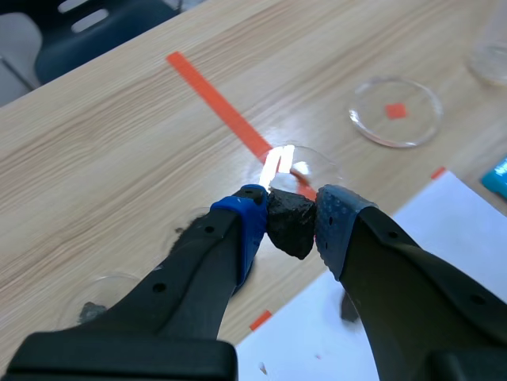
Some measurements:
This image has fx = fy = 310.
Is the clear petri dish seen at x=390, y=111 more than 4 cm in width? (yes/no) yes
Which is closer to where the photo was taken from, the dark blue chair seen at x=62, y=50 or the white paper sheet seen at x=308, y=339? white paper sheet
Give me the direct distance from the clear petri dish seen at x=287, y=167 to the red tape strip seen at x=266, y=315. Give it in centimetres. 14.1
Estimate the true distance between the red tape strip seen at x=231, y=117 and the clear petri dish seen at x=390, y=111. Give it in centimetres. 17.3
